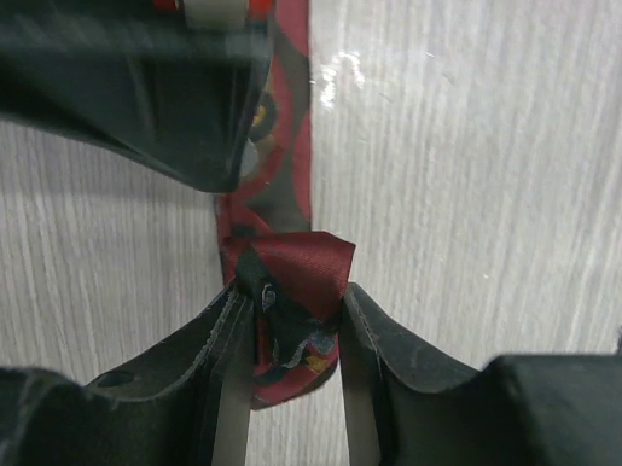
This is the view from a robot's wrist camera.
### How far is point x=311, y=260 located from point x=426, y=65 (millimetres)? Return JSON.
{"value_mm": 107}

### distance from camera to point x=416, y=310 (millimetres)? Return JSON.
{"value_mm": 223}

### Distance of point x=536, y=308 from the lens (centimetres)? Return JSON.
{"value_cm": 23.3}

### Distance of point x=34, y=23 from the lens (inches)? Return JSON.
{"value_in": 2.8}

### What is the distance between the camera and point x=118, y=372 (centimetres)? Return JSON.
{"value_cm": 7.7}

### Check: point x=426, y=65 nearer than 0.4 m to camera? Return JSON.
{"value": true}

